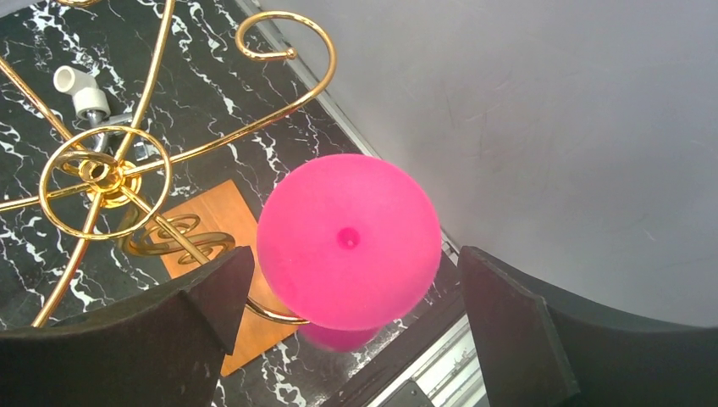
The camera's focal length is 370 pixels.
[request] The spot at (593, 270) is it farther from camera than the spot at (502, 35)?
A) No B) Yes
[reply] B)
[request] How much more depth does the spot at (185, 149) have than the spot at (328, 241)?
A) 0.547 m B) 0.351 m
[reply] B)
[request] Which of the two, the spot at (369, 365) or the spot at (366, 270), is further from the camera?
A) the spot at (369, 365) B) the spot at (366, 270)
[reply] A)
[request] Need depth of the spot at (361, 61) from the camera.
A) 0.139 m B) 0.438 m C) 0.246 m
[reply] B)
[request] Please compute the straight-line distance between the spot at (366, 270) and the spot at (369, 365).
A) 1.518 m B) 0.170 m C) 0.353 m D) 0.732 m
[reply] C)
